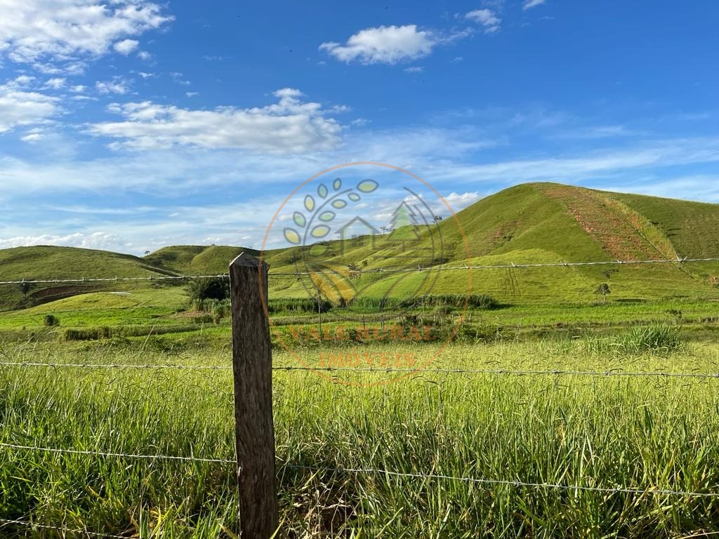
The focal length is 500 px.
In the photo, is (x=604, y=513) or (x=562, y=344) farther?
(x=562, y=344)

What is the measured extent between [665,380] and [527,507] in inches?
93.6

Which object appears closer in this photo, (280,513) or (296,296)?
(280,513)

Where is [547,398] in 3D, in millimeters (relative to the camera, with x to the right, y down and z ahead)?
(1492, 1023, 3959)

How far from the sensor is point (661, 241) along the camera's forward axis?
72250mm

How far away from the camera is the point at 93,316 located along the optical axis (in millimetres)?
52219

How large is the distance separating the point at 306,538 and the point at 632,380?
355 cm

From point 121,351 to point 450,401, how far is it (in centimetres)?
673

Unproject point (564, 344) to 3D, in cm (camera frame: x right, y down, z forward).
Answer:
(513, 187, 1244)

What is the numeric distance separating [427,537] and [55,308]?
6326 centimetres

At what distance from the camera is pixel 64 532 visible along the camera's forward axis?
125 inches

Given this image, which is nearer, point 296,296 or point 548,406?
point 548,406

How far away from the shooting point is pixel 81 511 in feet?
10.6

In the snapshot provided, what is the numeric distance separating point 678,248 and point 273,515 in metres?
80.5

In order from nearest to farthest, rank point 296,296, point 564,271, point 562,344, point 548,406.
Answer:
point 548,406
point 562,344
point 296,296
point 564,271

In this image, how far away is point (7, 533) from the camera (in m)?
3.29

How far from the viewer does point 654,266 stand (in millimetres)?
64000

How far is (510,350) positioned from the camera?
770 centimetres

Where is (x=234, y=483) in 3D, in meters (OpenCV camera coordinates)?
(-0.83, 1.43, 3.31)

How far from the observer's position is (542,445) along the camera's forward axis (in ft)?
10.3

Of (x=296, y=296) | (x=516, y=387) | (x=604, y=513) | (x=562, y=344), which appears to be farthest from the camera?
(x=296, y=296)

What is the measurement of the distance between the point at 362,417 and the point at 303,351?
770 cm

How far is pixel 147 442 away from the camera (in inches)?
145
